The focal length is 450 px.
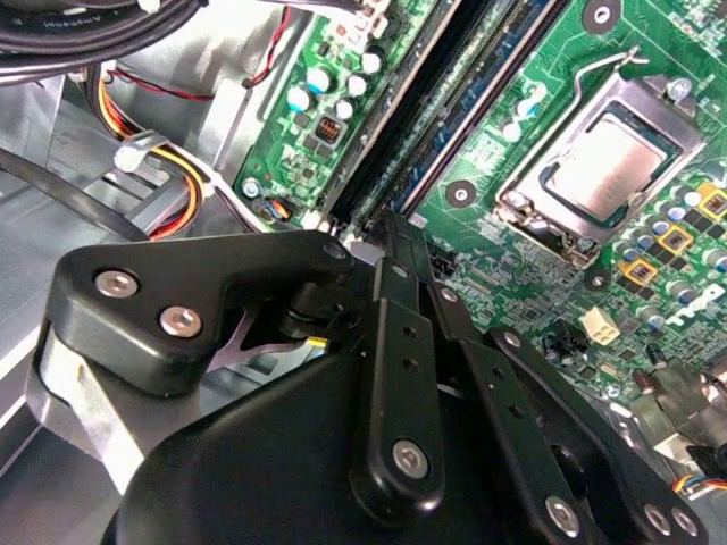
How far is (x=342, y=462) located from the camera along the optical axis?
0.222 ft

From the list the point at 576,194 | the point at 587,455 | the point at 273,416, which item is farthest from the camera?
the point at 576,194

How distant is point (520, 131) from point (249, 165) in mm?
105

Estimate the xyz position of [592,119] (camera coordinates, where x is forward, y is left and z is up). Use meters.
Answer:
(0.158, -0.082, 0.053)

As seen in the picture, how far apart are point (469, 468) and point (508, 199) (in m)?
0.124

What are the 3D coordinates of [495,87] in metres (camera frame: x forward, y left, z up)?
(0.158, -0.047, 0.064)

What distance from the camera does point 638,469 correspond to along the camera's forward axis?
0.297 ft

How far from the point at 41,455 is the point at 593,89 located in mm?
242

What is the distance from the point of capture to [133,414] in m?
0.070

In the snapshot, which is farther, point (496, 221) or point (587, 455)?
point (496, 221)

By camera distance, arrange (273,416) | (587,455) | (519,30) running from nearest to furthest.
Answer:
1. (273,416)
2. (587,455)
3. (519,30)

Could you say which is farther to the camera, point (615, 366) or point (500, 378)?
point (615, 366)

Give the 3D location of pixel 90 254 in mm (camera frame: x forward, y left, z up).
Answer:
(79, 48, 2)

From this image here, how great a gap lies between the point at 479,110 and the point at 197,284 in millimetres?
122

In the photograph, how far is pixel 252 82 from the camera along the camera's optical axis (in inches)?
6.78

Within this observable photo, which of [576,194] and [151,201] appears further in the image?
[576,194]

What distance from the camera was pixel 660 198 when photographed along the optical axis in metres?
0.172

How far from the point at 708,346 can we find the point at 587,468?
0.549ft

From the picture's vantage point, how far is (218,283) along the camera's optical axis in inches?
3.49

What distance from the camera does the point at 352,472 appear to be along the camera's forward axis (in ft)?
0.217

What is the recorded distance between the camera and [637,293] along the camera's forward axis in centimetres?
19.9

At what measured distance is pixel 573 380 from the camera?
231 millimetres

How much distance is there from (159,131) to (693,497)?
28.1 centimetres
